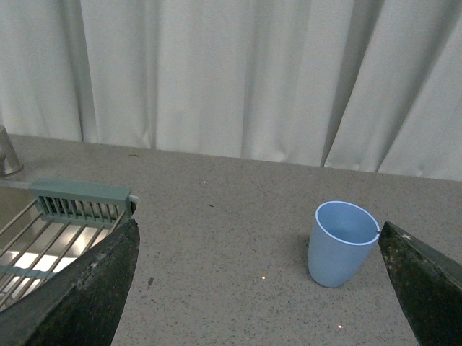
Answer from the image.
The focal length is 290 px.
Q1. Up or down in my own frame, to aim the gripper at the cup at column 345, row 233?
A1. You'd move down.

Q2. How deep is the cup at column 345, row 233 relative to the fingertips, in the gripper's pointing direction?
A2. 0.233 metres more.

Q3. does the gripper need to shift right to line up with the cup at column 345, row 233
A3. Yes.

